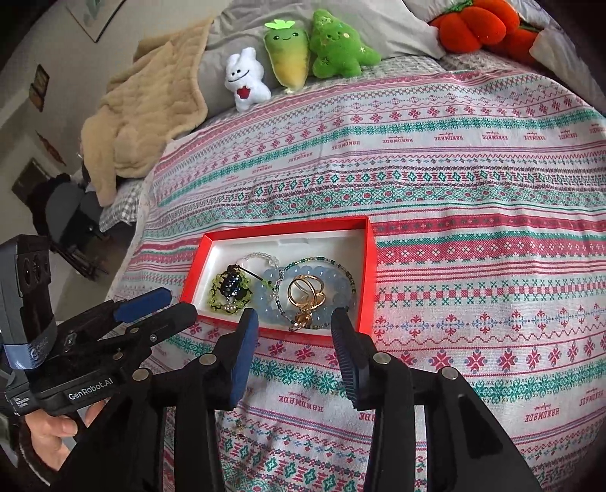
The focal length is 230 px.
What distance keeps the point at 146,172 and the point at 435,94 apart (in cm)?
100.2

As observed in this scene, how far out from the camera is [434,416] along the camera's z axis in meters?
0.053

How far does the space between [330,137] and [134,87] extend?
3.331ft

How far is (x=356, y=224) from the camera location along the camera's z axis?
178 millimetres

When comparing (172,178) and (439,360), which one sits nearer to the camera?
(439,360)

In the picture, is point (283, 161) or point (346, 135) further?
point (283, 161)

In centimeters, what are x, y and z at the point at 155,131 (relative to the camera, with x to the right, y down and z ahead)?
(-55.5, -48.5, 69.3)

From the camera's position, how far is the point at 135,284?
37.1cm

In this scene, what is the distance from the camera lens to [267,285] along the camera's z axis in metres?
0.195

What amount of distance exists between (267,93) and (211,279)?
530 millimetres

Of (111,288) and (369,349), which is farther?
(111,288)

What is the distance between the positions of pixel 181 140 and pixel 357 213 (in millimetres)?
565

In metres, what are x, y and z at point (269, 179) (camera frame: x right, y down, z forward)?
(-0.039, -0.109, 0.319)

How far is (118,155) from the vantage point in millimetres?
769

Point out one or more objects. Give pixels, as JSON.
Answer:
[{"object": "gold rings", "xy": [304, 293]}]

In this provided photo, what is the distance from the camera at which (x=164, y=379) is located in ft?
0.219

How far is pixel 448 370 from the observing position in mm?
63

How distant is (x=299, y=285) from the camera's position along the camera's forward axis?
18.4 cm
